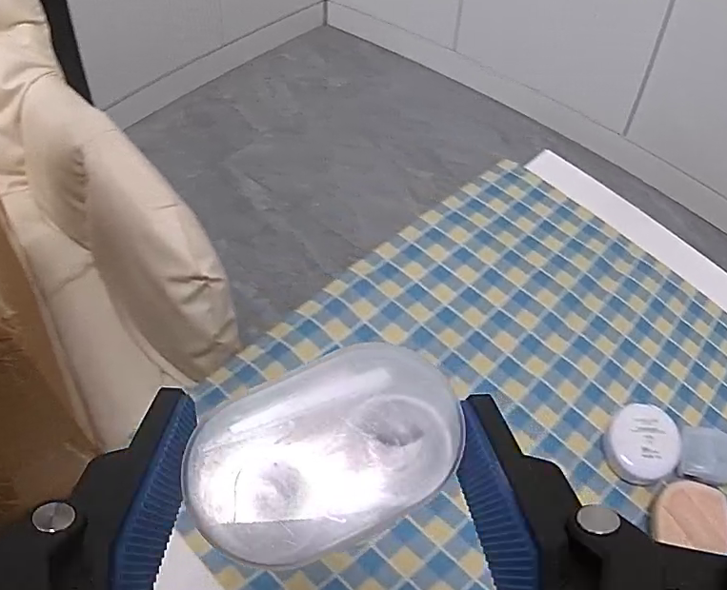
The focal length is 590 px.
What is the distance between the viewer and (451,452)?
4.55 inches

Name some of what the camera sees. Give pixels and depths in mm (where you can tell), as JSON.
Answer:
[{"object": "round white compact", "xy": [645, 442], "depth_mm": 351}, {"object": "peach heart-shaped puff", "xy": [693, 511], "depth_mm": 314}, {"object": "small pale blue case", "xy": [709, 454], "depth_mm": 348}, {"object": "clear oval plastic case", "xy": [323, 451]}]

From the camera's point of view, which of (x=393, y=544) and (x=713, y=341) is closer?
(x=393, y=544)

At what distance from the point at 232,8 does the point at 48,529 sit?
1.434 m

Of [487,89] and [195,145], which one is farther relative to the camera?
[487,89]

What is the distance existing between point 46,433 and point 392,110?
1.197 m

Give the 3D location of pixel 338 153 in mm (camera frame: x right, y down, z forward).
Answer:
(-51, -301, 1222)

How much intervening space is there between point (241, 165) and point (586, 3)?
2.664ft

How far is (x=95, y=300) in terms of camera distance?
1.530 ft

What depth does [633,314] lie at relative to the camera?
433 mm

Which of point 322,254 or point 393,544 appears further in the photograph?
point 322,254

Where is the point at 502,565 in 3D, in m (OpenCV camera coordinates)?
(0.023, 0.045, 0.088)

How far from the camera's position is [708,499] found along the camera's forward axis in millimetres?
318

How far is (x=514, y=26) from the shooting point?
1.206 m

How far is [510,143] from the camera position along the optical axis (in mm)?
1277

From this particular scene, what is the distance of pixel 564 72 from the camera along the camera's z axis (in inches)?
47.19

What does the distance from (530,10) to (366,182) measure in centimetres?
53.9

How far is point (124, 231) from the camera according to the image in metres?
0.384
